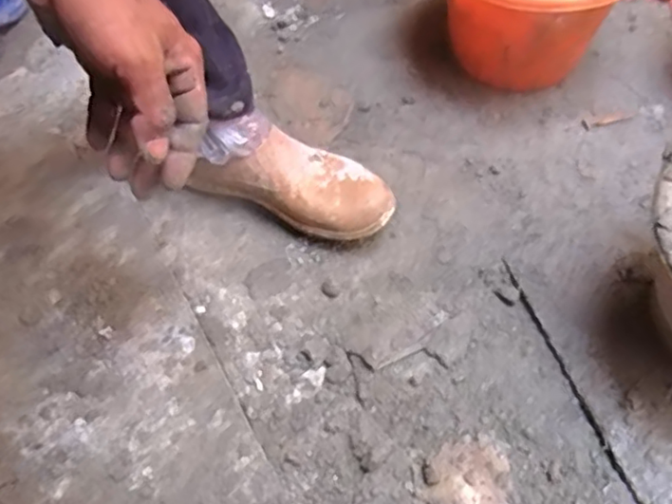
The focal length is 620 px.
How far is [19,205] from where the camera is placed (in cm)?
71.3

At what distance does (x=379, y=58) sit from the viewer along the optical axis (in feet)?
2.886

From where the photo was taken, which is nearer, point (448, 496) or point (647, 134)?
point (448, 496)

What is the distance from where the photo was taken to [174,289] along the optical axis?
0.663 meters

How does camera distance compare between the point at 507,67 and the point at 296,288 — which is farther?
the point at 507,67

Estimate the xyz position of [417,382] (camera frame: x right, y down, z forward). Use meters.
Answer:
(0.082, 0.130, 0.613)

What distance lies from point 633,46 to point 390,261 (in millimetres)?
532

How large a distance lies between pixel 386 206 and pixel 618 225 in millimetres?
284

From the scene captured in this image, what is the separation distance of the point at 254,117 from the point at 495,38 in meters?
0.322

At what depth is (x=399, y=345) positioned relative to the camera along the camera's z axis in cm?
63.5

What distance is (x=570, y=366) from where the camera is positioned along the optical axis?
1.946ft

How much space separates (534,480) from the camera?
0.540 meters

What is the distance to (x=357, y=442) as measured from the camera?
1.899ft

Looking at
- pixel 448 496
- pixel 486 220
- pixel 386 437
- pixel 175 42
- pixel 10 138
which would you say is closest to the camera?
pixel 175 42

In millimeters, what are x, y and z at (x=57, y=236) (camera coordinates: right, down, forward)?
(-298, -17, 694)

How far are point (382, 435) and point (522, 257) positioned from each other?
9.79 inches

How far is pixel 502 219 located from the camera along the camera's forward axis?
726mm

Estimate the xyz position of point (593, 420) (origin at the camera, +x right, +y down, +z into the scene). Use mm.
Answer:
(240, 155, 561)

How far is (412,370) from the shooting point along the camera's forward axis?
2.035 ft

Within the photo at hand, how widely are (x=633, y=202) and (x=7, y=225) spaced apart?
71.1 centimetres

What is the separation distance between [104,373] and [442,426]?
32.7 cm

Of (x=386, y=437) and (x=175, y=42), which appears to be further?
(x=386, y=437)

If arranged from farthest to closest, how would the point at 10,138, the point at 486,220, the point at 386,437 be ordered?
the point at 10,138, the point at 486,220, the point at 386,437
